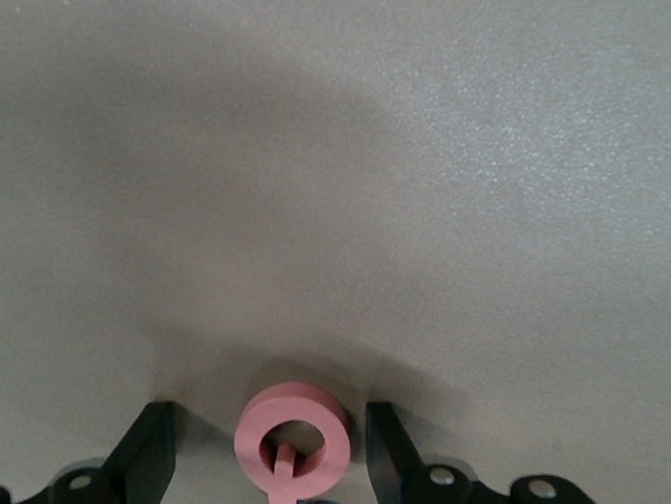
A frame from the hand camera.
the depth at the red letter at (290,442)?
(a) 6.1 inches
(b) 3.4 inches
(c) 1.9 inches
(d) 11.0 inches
(a)
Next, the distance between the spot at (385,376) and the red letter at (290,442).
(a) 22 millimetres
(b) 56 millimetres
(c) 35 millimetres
(c)
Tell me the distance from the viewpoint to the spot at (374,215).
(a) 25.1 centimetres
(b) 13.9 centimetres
(b)
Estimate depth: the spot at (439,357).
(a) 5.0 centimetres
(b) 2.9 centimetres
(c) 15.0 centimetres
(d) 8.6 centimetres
(c)
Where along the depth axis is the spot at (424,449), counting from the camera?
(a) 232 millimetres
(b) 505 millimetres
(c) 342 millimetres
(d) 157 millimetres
(d)
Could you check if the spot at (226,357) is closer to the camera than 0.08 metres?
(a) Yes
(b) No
(b)
